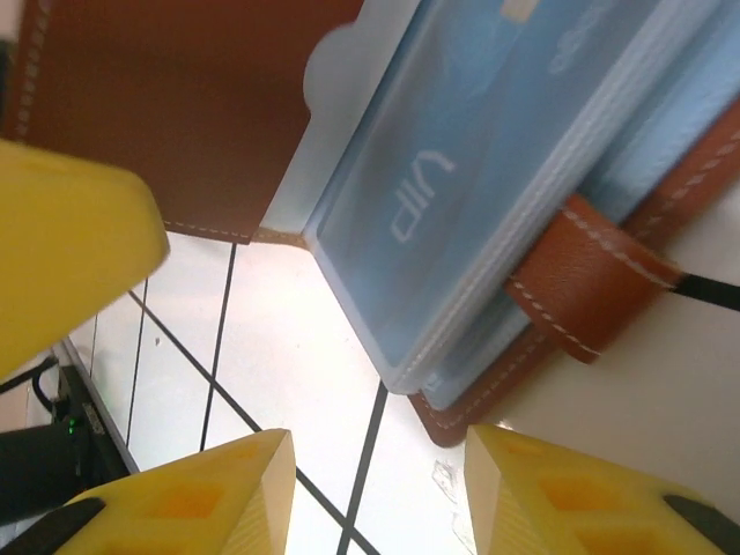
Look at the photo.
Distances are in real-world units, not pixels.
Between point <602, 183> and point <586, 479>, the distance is 4.9 cm.
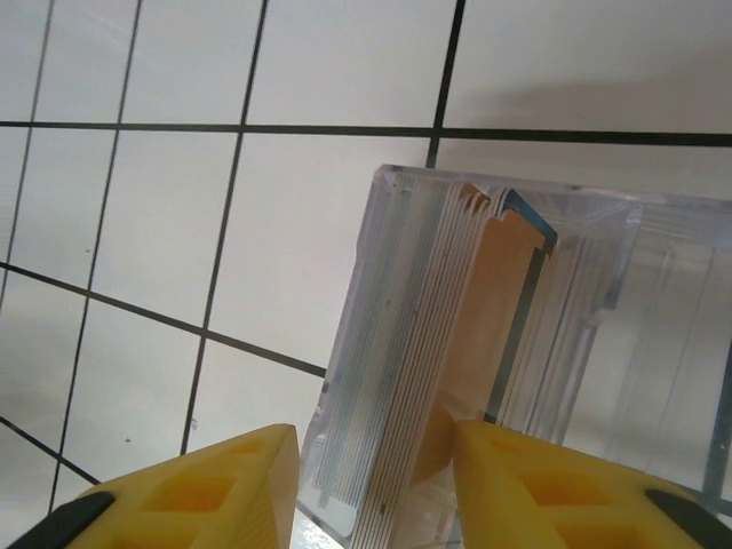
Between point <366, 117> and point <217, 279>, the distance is 10.2 cm.
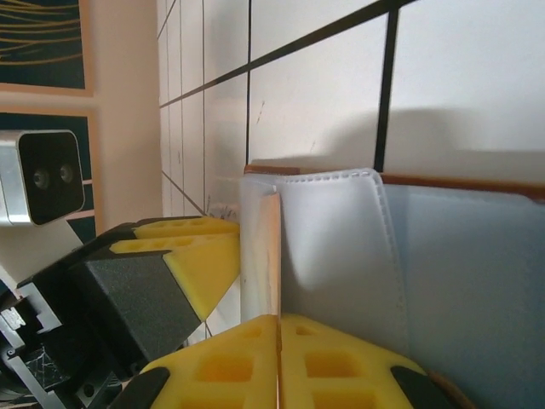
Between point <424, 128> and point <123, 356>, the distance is 16.2 cm.
